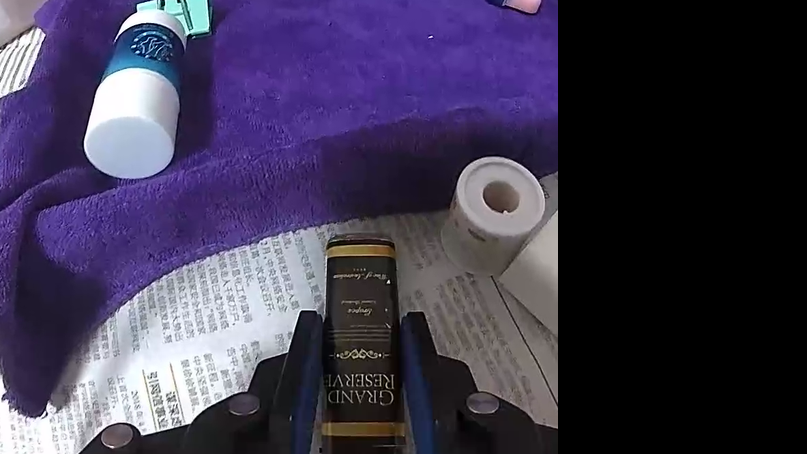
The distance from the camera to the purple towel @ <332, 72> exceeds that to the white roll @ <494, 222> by 7.6 cm.
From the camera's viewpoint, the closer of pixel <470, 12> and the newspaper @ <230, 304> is the newspaper @ <230, 304>.
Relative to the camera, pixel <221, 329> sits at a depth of 13.4 cm.
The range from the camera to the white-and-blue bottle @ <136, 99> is 14.3 cm.
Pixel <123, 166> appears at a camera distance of 15.4 cm.
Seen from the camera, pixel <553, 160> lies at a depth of 14.0 cm.
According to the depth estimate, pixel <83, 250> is 12.1 cm from the camera.
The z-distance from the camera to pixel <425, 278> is 13.4 cm.
